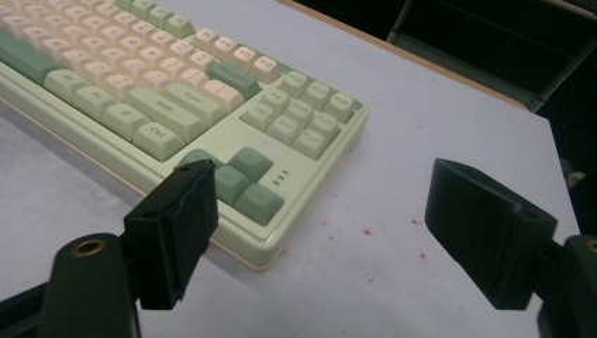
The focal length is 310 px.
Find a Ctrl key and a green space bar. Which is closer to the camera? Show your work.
Ctrl key: at (156, 140), depth ~ 16.2 cm
Green space bar: at (21, 58), depth ~ 18.2 cm
Depths: 16.2 < 18.2
Closer: Ctrl key
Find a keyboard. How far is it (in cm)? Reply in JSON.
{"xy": [162, 96], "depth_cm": 19.2}
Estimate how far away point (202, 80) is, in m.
0.21
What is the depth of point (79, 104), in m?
0.17
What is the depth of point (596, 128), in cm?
134.8
